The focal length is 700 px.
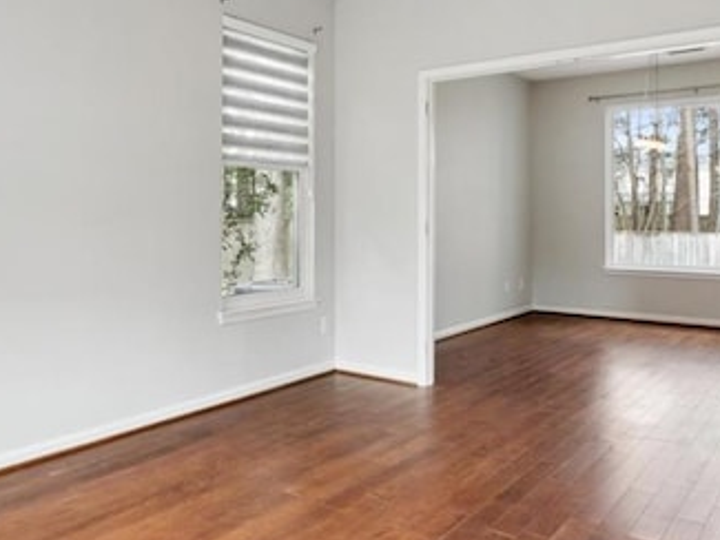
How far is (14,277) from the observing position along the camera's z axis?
3.35 metres

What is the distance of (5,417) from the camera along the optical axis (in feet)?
11.1

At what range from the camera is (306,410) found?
4520 millimetres

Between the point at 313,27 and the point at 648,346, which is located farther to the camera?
the point at 648,346

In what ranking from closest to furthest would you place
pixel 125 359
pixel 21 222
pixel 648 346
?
pixel 21 222 < pixel 125 359 < pixel 648 346

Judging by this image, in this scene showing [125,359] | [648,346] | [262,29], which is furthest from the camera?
[648,346]

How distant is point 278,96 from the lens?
16.3ft

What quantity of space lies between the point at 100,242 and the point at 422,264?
2330 mm

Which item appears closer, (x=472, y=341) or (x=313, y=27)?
(x=313, y=27)

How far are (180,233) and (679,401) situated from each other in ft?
11.3

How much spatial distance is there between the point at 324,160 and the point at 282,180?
1.37 feet

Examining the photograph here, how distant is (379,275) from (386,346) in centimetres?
54

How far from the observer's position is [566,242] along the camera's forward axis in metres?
8.80

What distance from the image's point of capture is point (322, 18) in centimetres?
531

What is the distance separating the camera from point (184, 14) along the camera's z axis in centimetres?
418

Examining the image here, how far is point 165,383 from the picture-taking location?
4213 mm

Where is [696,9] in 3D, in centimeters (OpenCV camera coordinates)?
(190, -148, 395)

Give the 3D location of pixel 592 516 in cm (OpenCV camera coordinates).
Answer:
(95, 100, 299)

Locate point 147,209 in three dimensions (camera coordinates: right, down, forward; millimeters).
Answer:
(-1248, -361, 4009)

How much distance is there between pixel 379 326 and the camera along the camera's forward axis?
5407 mm

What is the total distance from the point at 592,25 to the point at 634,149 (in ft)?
14.5

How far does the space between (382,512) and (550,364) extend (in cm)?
329

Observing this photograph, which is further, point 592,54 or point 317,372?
point 317,372
